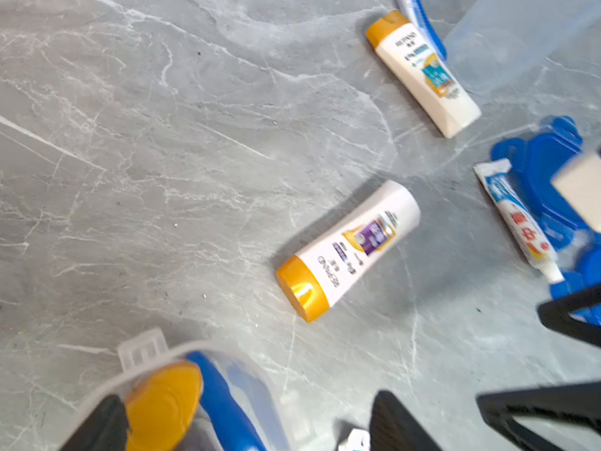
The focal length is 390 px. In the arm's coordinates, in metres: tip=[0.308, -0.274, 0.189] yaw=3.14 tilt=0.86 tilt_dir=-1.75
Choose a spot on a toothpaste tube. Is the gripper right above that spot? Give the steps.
Toothpaste tube: at (491, 172)
Where the gripper would land: (198, 377)
Error right in the image ≈ 0.249 m
Error up in the image ≈ 0.151 m
Image right, in the arm's axes = (cos(yaw), sin(yaw)) = (cos(3.14), sin(3.14)) = (-1.000, 0.002)
Image up, in the arm's axes = (-sin(yaw), cos(yaw)) = (-0.002, -1.000)
Move = error right · image right + error up · image up = 0.249 · (-1.000, 0.002) + 0.151 · (-0.002, -1.000) = (-0.249, -0.151) m
Goal = tip + move = (0.308, -0.274) + (-0.249, -0.151) = (0.059, -0.425) m
Distance to move = √((-0.249)² + (-0.151)²) = 0.291 m
Lined up (within 0.02 m)? 0.291 ≥ 0.02, so no
